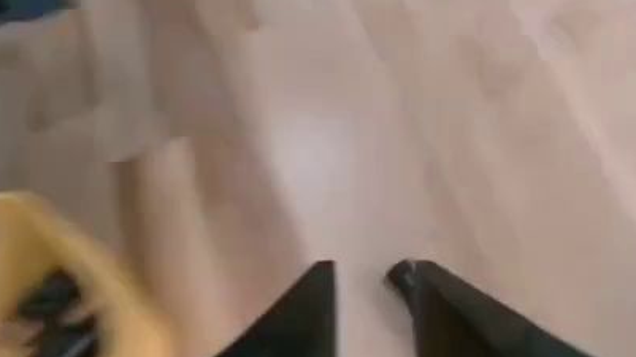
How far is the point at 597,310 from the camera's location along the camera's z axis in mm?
193

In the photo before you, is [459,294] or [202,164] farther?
[202,164]

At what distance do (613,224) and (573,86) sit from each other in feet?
0.21

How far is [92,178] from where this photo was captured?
0.28m

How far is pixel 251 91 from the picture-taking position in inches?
10.70

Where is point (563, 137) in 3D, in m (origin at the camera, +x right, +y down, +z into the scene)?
(0.107, -0.018, 0.222)

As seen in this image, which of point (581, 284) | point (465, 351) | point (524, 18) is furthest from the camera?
point (524, 18)

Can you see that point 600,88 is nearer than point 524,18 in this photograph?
Yes

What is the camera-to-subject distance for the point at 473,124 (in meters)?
0.23

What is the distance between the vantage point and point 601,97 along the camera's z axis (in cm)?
22.4

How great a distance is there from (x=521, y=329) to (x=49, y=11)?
0.857 feet

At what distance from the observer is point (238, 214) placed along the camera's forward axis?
9.69 inches

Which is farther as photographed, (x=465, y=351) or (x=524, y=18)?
(x=524, y=18)

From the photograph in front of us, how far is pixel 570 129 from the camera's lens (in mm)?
222

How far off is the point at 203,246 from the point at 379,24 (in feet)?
0.47

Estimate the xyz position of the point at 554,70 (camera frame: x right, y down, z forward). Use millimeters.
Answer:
(108, -49, 234)

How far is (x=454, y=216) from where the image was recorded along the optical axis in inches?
8.68

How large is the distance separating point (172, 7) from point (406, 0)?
0.451 feet

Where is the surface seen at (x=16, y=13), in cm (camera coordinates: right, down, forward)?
(-14.1, -7.7, 24.7)

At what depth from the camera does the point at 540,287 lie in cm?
20.1

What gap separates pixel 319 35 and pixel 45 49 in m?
0.17

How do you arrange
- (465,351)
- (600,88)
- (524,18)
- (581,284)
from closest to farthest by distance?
(465,351) → (581,284) → (600,88) → (524,18)

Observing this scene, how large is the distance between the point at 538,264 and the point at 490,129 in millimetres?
64
